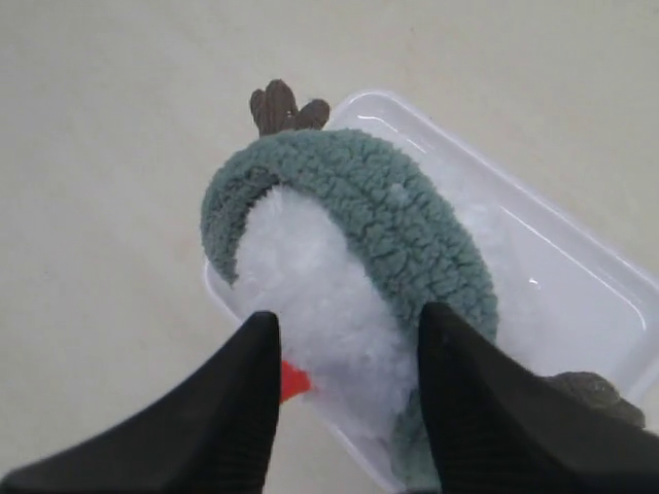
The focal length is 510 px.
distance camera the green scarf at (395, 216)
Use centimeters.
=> Estimated at 14.9 centimeters.
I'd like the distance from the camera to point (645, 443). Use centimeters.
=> About 6.1 centimeters.
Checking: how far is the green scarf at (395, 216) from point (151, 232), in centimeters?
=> I'd say 28.4 centimeters.
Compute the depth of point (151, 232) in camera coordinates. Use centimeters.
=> Roughly 38.7 centimeters.
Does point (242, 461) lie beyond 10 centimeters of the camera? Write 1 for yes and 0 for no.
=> 0
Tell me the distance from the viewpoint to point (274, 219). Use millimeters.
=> It's about 171 millimeters away.
